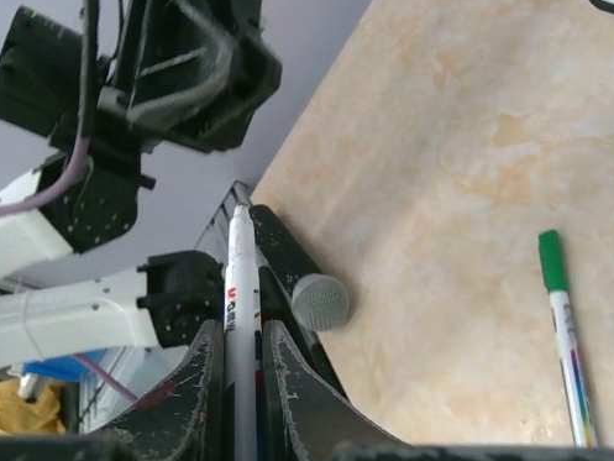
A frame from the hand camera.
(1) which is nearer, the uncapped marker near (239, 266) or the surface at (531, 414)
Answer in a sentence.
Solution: Of the uncapped marker near (239, 266) and the surface at (531, 414), nearest the camera position is the uncapped marker near (239, 266).
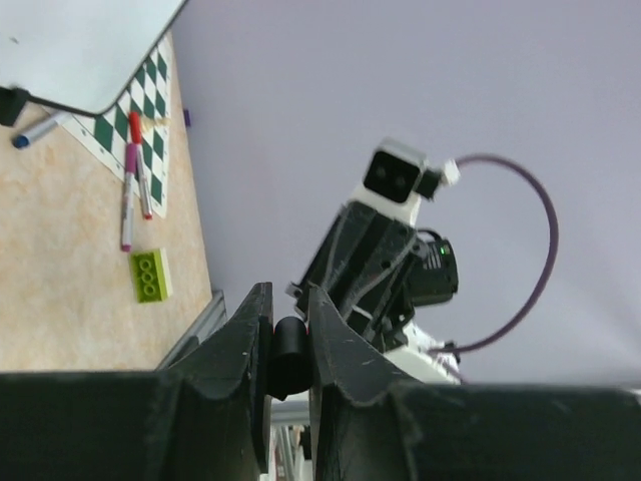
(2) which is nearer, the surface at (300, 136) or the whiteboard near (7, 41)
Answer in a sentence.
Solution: Of the surface at (300, 136) and the whiteboard near (7, 41), nearest the camera position is the whiteboard near (7, 41).
